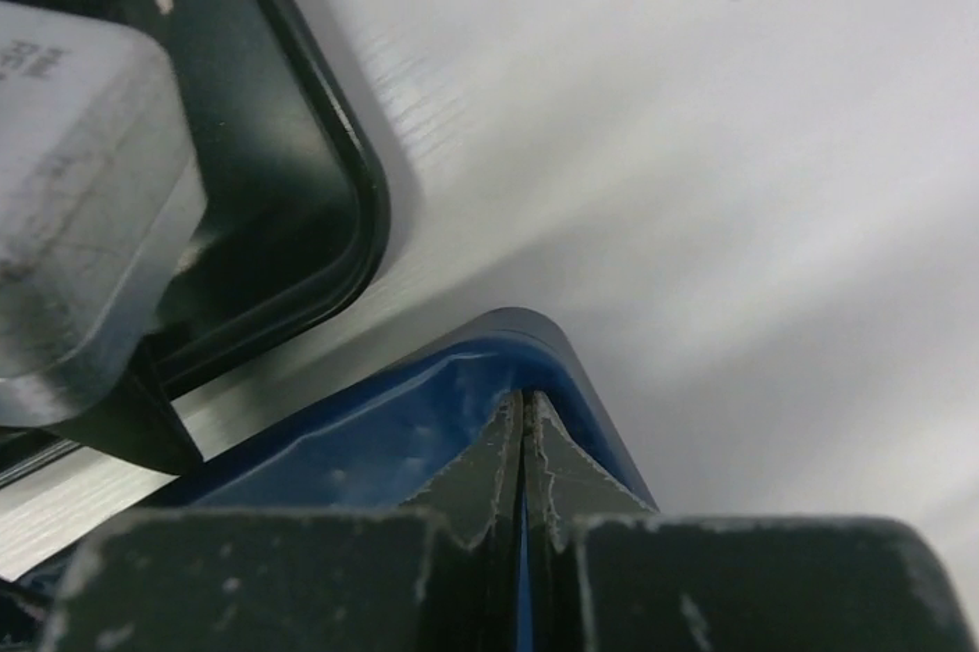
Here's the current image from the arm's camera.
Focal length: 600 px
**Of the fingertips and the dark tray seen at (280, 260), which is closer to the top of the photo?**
The dark tray seen at (280, 260) is closer to the top edge than the fingertips.

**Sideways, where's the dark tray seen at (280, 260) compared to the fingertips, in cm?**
The arm's lateral step to align the jaws with the dark tray seen at (280, 260) is 8.6 cm left.

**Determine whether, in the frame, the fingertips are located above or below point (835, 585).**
The fingertips appear above point (835, 585) in the frame.

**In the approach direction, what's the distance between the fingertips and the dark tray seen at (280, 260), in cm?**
Along the tool axis, the dark tray seen at (280, 260) sits beyond the tool tip by 7.1 cm.

